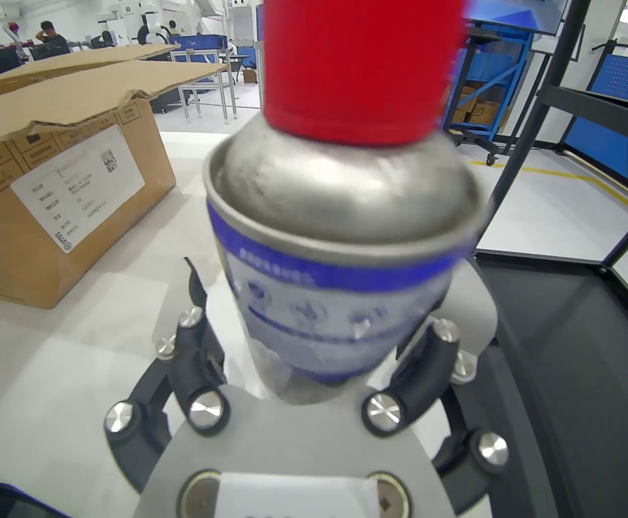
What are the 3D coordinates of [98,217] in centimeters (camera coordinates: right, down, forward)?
(-21.7, -3.6, 23.7)

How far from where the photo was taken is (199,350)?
0.254 ft

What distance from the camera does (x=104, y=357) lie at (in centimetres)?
17.3

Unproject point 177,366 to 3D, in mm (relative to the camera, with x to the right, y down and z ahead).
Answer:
(-40, 36, 73)

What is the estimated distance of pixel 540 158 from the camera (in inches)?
89.36

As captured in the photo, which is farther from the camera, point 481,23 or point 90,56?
point 481,23

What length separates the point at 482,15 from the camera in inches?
60.33

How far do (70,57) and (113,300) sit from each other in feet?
1.20

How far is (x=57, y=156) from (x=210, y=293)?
179 mm

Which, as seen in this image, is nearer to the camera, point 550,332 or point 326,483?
point 326,483

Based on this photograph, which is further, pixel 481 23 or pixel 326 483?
pixel 481 23

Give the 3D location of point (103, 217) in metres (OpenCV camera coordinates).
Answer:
(-0.216, -0.037, 0.242)

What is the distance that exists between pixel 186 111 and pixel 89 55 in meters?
3.72

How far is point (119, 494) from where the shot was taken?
0.385 ft

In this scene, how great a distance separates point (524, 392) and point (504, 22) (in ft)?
8.45

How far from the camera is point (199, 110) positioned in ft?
11.20

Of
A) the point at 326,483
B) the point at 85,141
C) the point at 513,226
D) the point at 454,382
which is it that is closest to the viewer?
the point at 326,483

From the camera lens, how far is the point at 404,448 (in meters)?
0.05

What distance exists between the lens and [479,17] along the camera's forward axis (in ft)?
5.05

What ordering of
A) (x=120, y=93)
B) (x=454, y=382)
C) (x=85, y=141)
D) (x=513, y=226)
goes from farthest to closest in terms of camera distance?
(x=513, y=226) > (x=85, y=141) > (x=120, y=93) > (x=454, y=382)

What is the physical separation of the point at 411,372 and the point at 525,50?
3360 mm

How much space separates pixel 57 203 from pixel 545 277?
855 millimetres

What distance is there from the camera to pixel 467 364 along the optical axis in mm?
72
